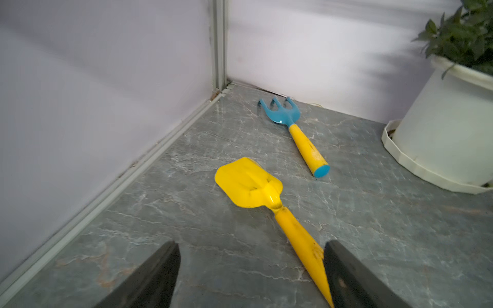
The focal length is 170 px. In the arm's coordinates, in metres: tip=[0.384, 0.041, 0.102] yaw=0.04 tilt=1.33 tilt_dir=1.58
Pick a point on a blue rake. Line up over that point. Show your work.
Blue rake: pixel (282, 114)
Spot straight below the gripper: (239, 293)
Gap right in the image ≈ 0.072 m
Gap up in the image ≈ 0.253 m
Image right, in the arm's axes = (cos(yaw), sin(yaw)) = (cos(0.04), sin(0.04)) = (0.999, 0.040)
Image up, in the arm's axes = (-sin(yaw), cos(yaw)) = (-0.040, 0.999)
Move = gap right × image right + gap up × image up = 0.072 × (0.999, 0.040) + 0.253 × (-0.040, 0.999) = (0.062, 0.256) m
Target = tip + move = (0.384, 0.041) + (0.062, 0.256) = (0.446, 0.297) m
Length of the move = √(0.062² + 0.256²) = 0.263 m
Lined up already (within 0.02 m)? 0.263 ≥ 0.02, so no
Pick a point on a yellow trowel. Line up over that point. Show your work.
Yellow trowel: pixel (248, 183)
Spot straight below the gripper: (239, 293)
Gap right in the image ≈ 0.006 m
Gap up in the image ≈ 0.095 m
Image right, in the arm's axes = (cos(yaw), sin(yaw)) = (cos(0.04), sin(0.04)) = (0.999, 0.040)
Image up, in the arm's axes = (-sin(yaw), cos(yaw)) = (-0.040, 0.999)
Move = gap right × image right + gap up × image up = 0.006 × (0.999, 0.040) + 0.095 × (-0.040, 0.999) = (0.002, 0.095) m
Target = tip + move = (0.384, 0.041) + (0.002, 0.095) = (0.386, 0.136) m
Length of the move = √(0.002² + 0.095²) = 0.095 m
Lined up already (within 0.02 m)? 0.095 ≥ 0.02, so no
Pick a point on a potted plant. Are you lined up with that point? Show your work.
Potted plant: pixel (440, 138)
Spot straight below the gripper: (239, 293)
Gap right in the image ≈ 0.271 m
Gap up in the image ≈ 0.152 m
Image right, in the arm's axes = (cos(yaw), sin(yaw)) = (cos(0.04), sin(0.04)) = (0.999, 0.040)
Image up, in the arm's axes = (-sin(yaw), cos(yaw)) = (-0.040, 0.999)
Move = gap right × image right + gap up × image up = 0.271 × (0.999, 0.040) + 0.152 × (-0.040, 0.999) = (0.265, 0.163) m
Target = tip + move = (0.384, 0.041) + (0.265, 0.163) = (0.649, 0.204) m
Length of the move = √(0.265² + 0.163²) = 0.311 m
Lined up (within 0.02 m)? 0.311 ≥ 0.02, so no
